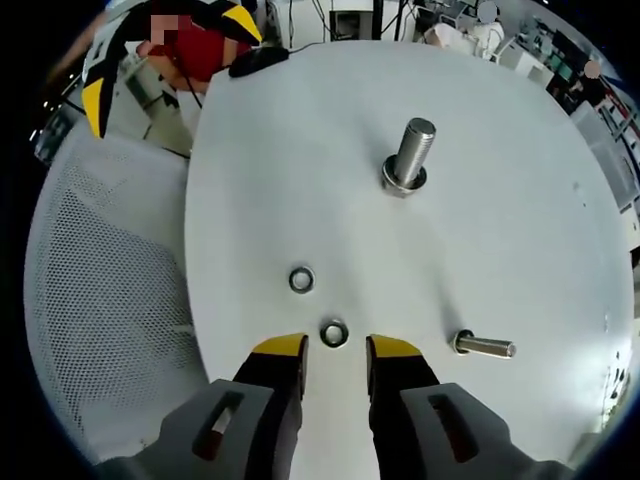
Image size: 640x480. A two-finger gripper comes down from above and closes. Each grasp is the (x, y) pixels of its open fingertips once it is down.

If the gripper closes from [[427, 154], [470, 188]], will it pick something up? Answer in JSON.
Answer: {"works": false, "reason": "finger_hits_object"}

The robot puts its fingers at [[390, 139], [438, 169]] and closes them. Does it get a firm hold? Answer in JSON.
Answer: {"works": true}

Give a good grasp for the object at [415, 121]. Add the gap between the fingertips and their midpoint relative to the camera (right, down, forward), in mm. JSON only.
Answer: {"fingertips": [[384, 146], [437, 169]], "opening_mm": 42, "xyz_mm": [59, -62, 133]}

